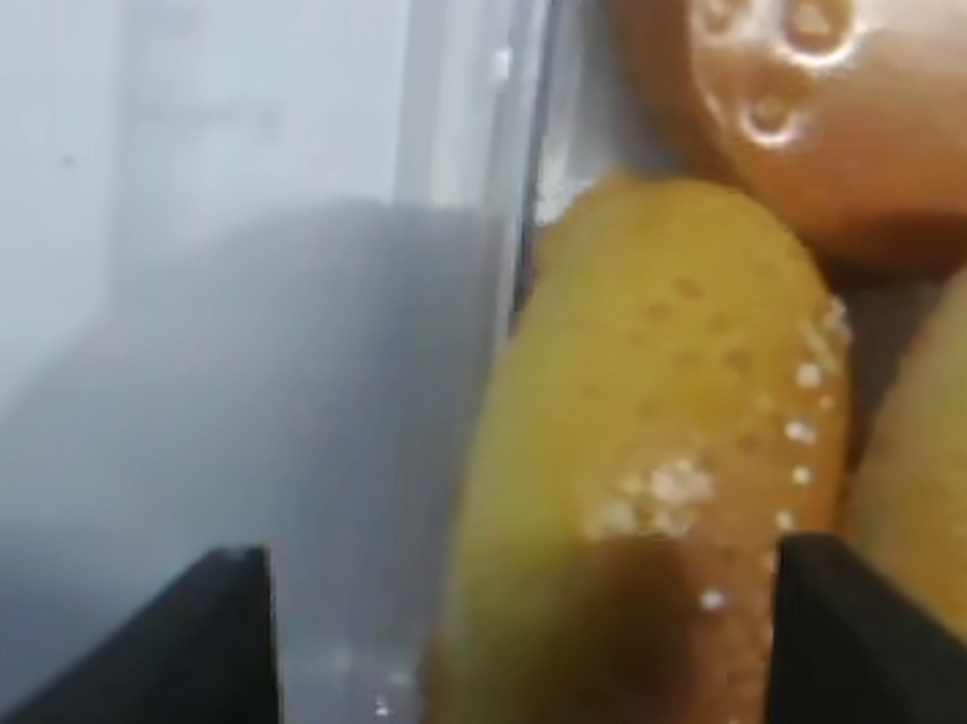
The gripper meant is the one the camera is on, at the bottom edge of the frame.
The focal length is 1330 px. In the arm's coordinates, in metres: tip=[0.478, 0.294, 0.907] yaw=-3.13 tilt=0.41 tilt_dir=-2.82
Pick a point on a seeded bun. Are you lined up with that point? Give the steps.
Seeded bun: pixel (662, 427)
Where the gripper would land: (509, 675)
Offset right in the picture: about 0.016 m
Offset up in the picture: about 0.022 m
Picture right, in the arm's axes = (cos(yaw), sin(yaw)) = (cos(-3.13), sin(-3.13)) = (-1.000, -0.012)
Picture up, in the arm's axes = (-sin(yaw), cos(yaw)) = (0.012, -1.000)
Move = offset right * picture right + offset up * picture up = 0.016 * (-1.000, -0.012) + 0.022 * (0.012, -1.000) = (-0.016, -0.022) m
Target = tip + move = (0.478, 0.294) + (-0.016, -0.022) = (0.462, 0.272) m
Length of the move = sqrt((-0.016)^2 + (-0.022)^2) = 0.027 m
Lined up (within 0.02 m)? 0.027 >= 0.02, so no
